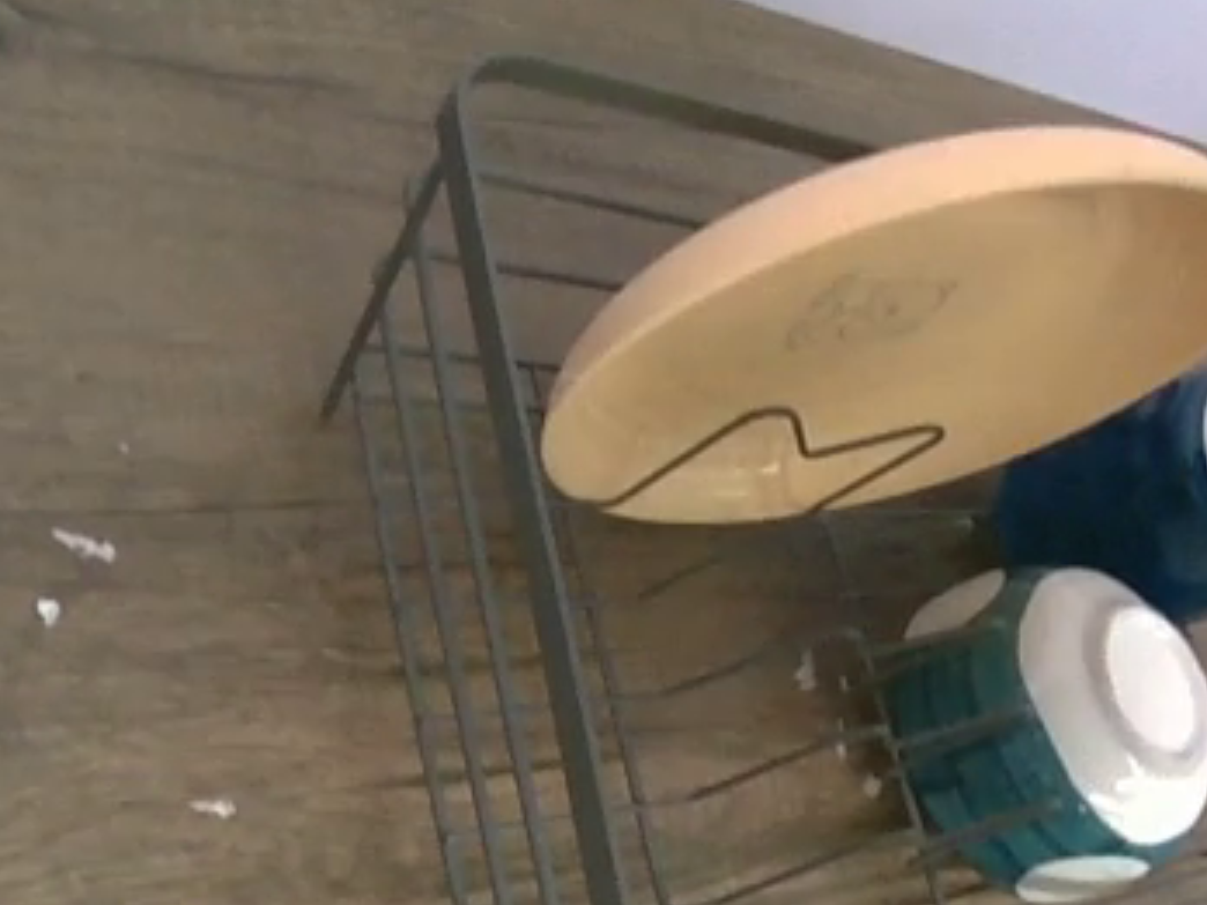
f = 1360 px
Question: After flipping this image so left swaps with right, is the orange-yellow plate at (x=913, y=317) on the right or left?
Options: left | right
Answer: left

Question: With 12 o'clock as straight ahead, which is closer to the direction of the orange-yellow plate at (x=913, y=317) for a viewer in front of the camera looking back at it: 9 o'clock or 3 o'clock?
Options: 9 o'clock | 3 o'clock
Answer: 9 o'clock

